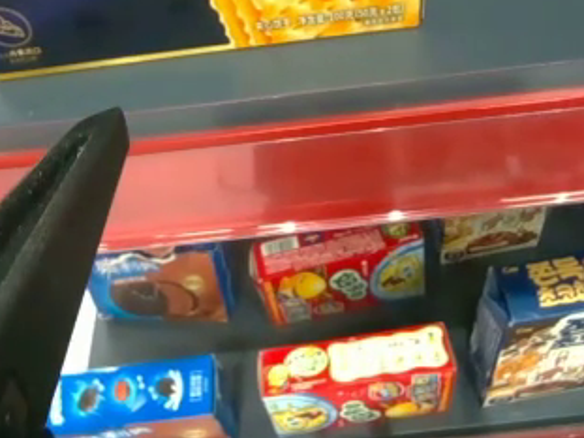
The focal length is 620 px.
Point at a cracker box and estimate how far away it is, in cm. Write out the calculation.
Pixel: (352, 380)
Endpoints: (261, 395), (456, 365)
Size in pixels = √((456 - 261)² + (395 - 365)²) = 197 px
Physical size ≈ 14.7 cm
Depth = focal length × physical size / size in pixels = 620 × 14.7 / 197 = 46.3 cm
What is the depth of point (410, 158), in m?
0.210
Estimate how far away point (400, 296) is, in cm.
56.1
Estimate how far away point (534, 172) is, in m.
0.215
